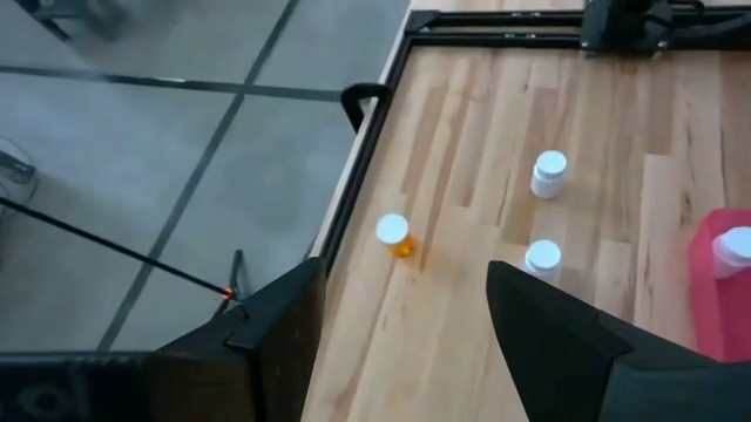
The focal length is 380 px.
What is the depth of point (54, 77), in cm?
272.6
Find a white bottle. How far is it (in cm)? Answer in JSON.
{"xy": [548, 171], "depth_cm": 49.6}
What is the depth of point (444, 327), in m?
0.511
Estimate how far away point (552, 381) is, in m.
0.075
